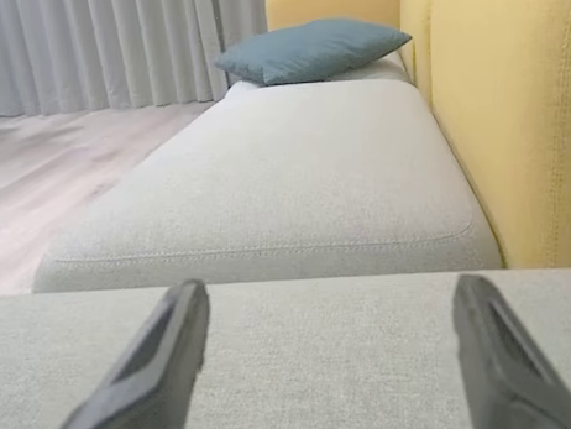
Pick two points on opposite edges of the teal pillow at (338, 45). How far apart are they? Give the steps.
True span ≈ 51.9 cm
Edges: (229, 72), (398, 31)
Span in the image = √((398 − 229)² + (72 − 31)²) = 174 px
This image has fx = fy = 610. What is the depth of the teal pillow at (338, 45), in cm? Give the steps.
Depth = focal length × true span ÷ span in the image = 610 × 51.9 ÷ 174 = 181.9 cm
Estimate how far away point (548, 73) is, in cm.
56.9
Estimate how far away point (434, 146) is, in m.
0.991
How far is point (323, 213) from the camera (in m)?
0.720
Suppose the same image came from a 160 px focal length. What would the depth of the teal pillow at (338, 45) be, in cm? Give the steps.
Depth = focal length × true span ÷ span in the image = 160 × 51.9 ÷ 174 = 47.7 cm
